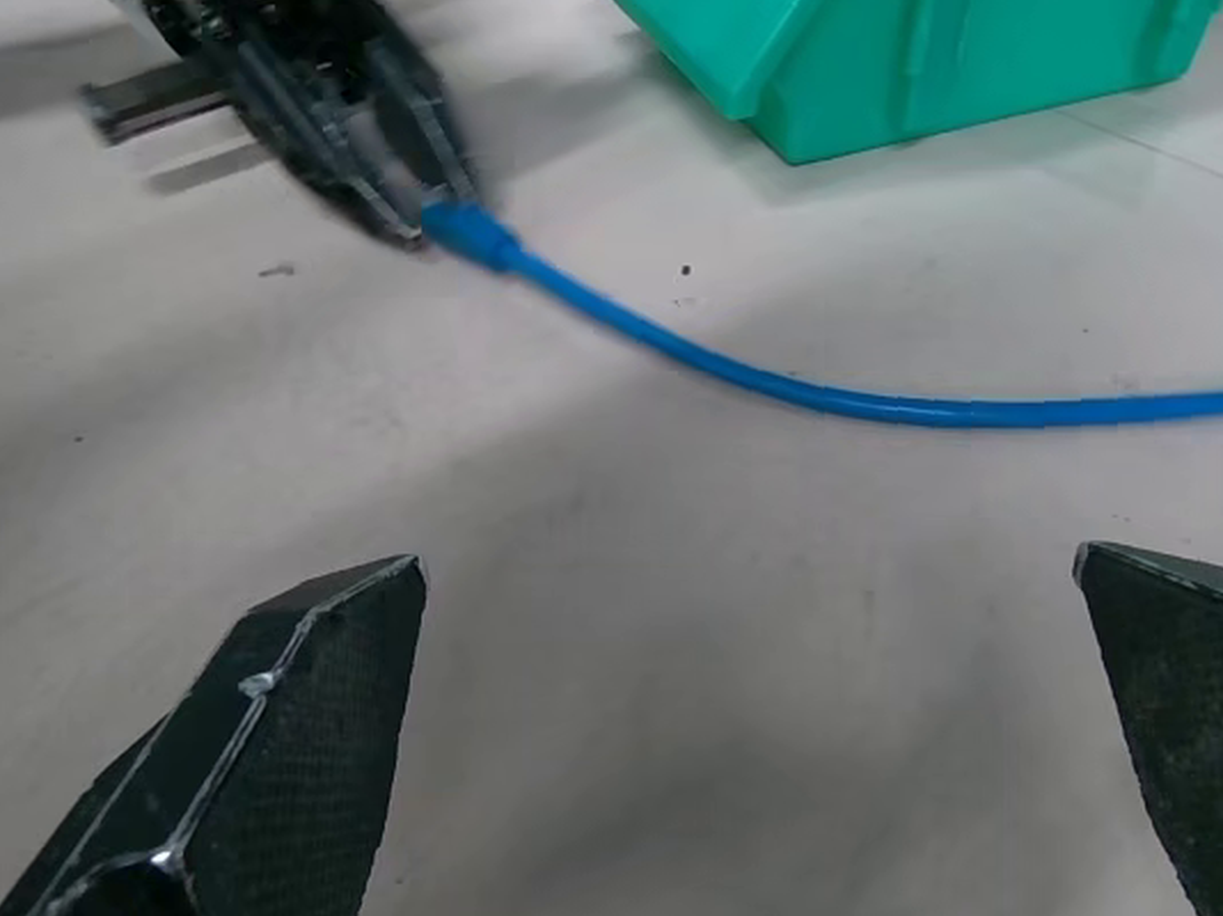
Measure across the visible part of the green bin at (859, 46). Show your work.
Real size ≈ 15.7 cm
Edge pixels: (660, 46), (1196, 46)
Apparent size = 1196 - 660 = 536 px
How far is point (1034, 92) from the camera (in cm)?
25.1
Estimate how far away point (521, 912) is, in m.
0.11
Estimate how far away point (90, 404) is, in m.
0.18
